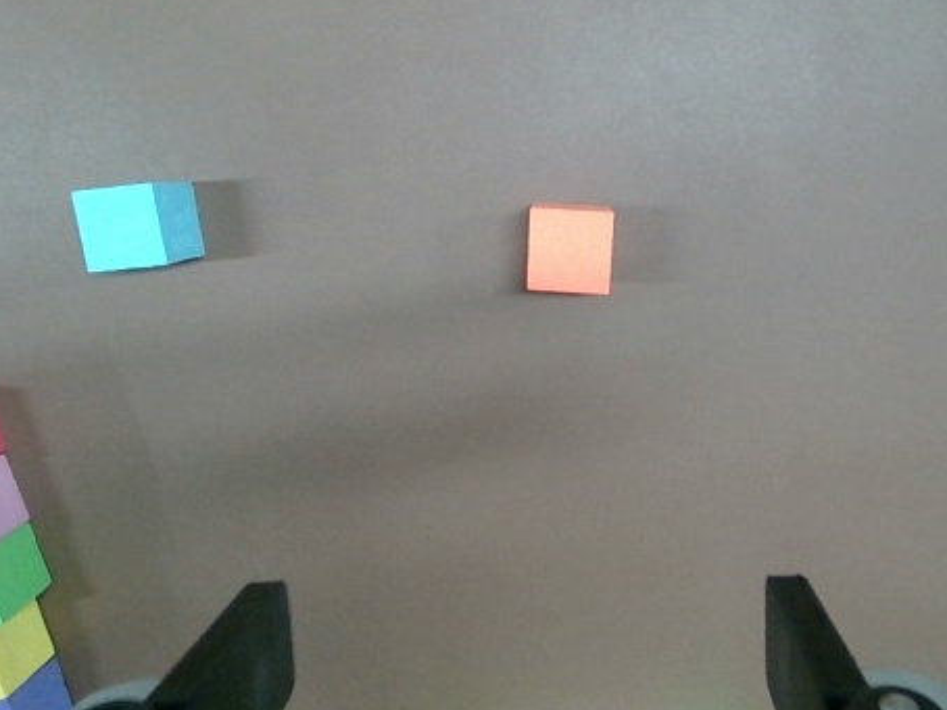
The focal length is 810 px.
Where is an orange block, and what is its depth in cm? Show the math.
Pixel: (568, 234)
Edges: (568, 291), (572, 205)
Size in the image = sqrt((572 - 568)^2 + (291 - 205)^2) = 86 px
Physical size ≈ 6.0 cm
Depth = focal length * physical size / size in the image = 810 * 6.0 / 86 = 56.5 cm
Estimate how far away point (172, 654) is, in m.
0.691
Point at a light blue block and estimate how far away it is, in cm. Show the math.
Pixel: (132, 224)
Edges: (133, 184), (143, 269)
Size in the image = sqrt((143 - 133)^2 + (269 - 184)^2) = 86 px
Physical size ≈ 6.0 cm
Depth = focal length * physical size / size in the image = 810 * 6.0 / 86 = 56.5 cm
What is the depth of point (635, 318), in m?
0.640
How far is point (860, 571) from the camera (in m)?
0.679
